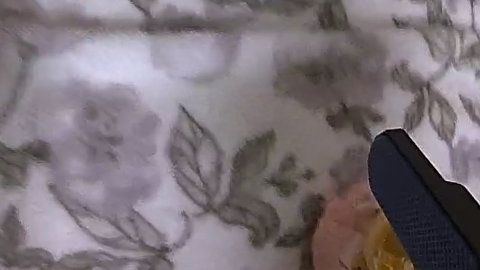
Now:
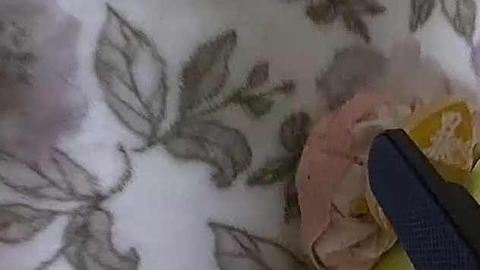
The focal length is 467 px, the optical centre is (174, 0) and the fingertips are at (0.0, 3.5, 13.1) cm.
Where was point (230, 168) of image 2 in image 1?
[263, 232]
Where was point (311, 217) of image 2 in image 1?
out of view
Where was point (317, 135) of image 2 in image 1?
[330, 209]
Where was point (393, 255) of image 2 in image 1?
out of view
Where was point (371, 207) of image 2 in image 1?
[368, 261]
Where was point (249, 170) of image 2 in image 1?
[277, 235]
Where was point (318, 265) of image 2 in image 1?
out of view
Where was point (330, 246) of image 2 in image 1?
out of view
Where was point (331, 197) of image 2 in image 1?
[339, 255]
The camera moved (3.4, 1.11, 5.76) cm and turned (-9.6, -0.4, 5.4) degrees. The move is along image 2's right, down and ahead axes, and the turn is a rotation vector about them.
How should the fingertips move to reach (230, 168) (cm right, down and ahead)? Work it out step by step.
Same point in image 1: (263, 232)
Lens distortion: too large to triangulate
Depth ≈ 16.9 cm
Right of the camera ≈ 2.1 cm
Down from the camera ≈ 6.4 cm
Offset = (right, down, depth) − fingertips = (2.1, 6.4, 16.9) − (0.0, 3.5, 13.1) = (2.1, 2.9, 3.8) cm
Between the fingers? no
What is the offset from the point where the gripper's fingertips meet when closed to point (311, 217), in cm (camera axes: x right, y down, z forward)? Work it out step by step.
Same point in image 1: out of view, so can't triangulate
Depth ≈ 15.2 cm
Right of the camera ≈ 5.0 cm
Down from the camera ≈ 7.9 cm
Offset = (right, down, depth) − fingertips = (5.0, 7.9, 15.2) − (0.0, 3.5, 13.1) = (5.0, 4.4, 2.1) cm
Between the fingers? no
